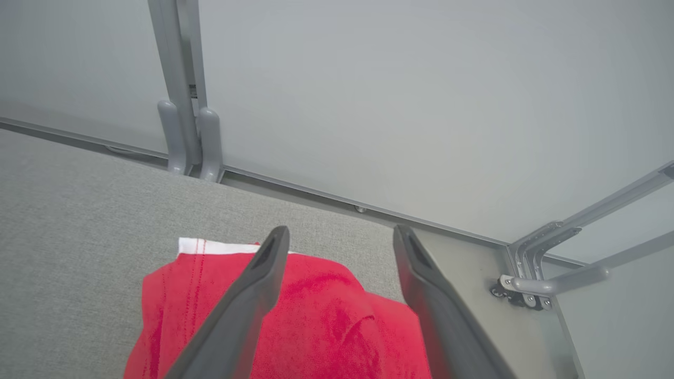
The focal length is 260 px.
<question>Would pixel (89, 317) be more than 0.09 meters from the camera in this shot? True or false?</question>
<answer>True</answer>
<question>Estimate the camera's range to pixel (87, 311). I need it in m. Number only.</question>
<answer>0.202</answer>
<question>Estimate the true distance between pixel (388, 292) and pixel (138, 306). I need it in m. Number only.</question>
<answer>0.233</answer>
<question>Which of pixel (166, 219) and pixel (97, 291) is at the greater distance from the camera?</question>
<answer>pixel (166, 219)</answer>
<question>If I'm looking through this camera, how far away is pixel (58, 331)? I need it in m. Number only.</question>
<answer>0.187</answer>
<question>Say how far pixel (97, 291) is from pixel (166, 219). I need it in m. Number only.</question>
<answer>0.088</answer>
